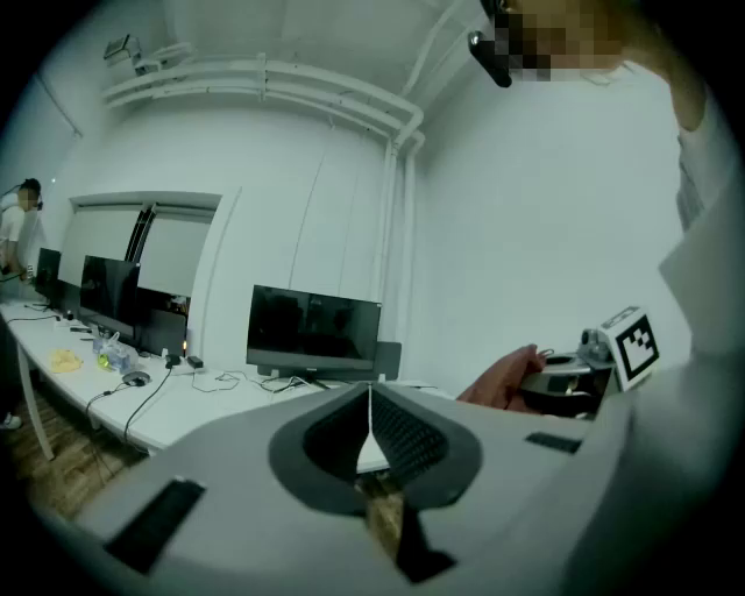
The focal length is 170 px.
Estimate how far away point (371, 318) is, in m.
0.870
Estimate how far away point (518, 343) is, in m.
0.650
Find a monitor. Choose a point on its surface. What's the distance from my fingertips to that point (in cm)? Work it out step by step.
Where the fingertips would meet: at (383, 377), depth: about 11.0 cm
Monitor: at (311, 328), depth: about 77.7 cm
Ahead = object depth - fingertip depth = 77.7 - 11.0 = 66.7 cm
Right of the fingertips: about -28.6 cm
Down from the fingertips: about 9.2 cm
Straight-line distance = sqrt(ahead^2 + right^2 + down^2) = sqrt(66.7^2 + (-28.6)^2 + 9.2^2) = 73.2 cm
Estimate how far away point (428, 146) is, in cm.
153.0
